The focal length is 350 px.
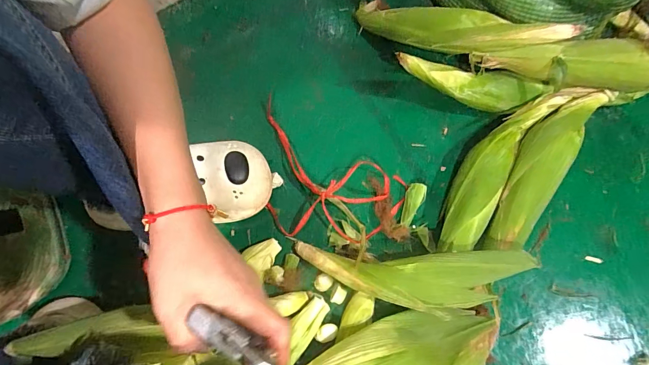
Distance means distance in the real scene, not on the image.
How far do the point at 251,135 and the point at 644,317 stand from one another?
604 millimetres

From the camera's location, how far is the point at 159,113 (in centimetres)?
28.3

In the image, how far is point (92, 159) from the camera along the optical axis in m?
0.23

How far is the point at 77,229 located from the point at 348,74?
496 mm

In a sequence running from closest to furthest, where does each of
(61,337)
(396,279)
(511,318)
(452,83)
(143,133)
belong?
1. (143,133)
2. (61,337)
3. (396,279)
4. (511,318)
5. (452,83)

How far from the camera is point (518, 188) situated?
469 millimetres

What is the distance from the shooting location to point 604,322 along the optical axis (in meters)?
0.46

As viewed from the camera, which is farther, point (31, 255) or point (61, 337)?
point (31, 255)

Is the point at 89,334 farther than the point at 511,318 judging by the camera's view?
No

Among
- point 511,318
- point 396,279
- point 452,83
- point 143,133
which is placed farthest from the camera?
point 452,83

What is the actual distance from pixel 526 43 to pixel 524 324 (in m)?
0.38

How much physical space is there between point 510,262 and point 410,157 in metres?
0.21

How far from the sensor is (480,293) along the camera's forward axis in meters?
0.43

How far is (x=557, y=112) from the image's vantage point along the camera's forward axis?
19.29 inches

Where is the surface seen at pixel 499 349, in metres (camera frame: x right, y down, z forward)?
(0.228, 0.216, 0.459)

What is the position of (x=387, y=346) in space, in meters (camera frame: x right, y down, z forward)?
(0.072, 0.188, 0.406)

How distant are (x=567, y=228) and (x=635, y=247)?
0.309 ft

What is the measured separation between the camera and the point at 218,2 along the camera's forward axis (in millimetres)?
668

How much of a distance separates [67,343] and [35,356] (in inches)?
1.12

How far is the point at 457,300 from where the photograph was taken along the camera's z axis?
42.1 centimetres

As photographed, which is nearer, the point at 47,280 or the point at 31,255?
the point at 31,255

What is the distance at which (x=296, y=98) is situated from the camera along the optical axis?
1.927 feet

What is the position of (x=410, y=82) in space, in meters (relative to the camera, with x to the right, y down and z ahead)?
(0.142, -0.166, 0.586)
